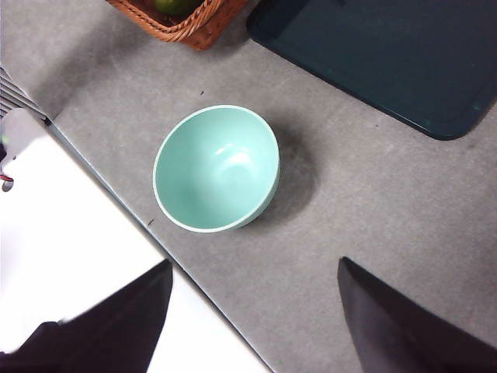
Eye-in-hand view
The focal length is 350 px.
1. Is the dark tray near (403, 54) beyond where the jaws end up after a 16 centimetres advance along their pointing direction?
Yes
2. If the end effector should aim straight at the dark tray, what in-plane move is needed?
The in-plane displacement between the gripper axis and the dark tray amounts to 14.3 centimetres to the right and 6.7 centimetres up.
